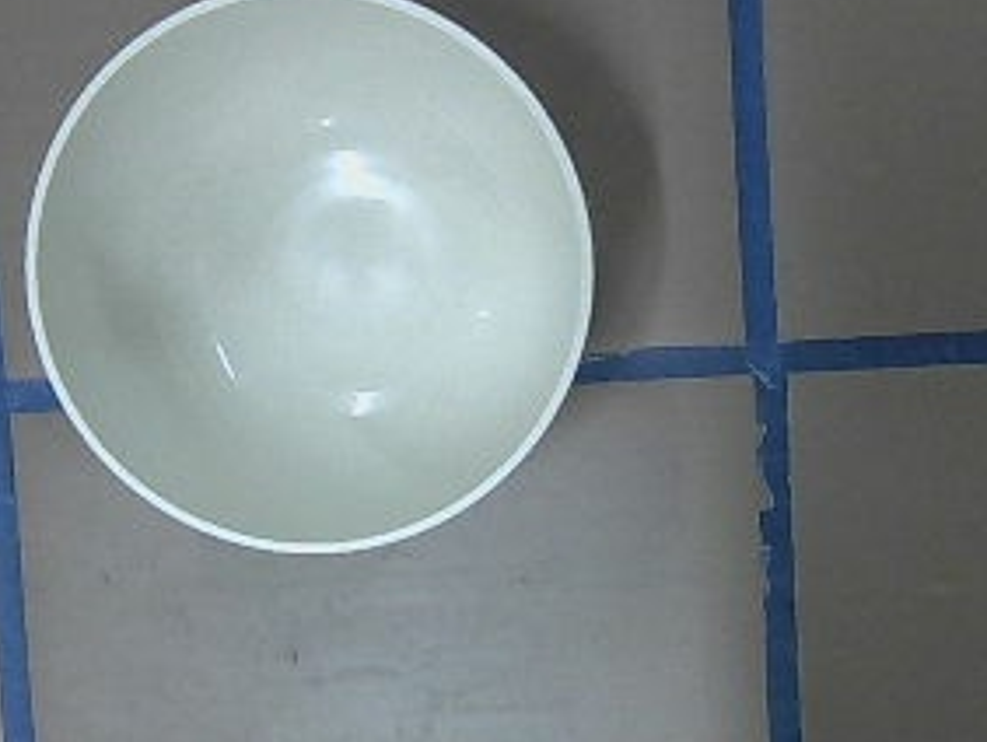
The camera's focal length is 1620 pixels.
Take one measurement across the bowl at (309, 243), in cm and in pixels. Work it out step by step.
Actual size ≈ 15.1 cm
Opposite edges: (26, 267), (589, 267)
Apparent size = 589 − 26 = 563 px
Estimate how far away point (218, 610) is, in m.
0.507
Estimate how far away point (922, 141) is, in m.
0.487
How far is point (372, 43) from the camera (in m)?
0.446
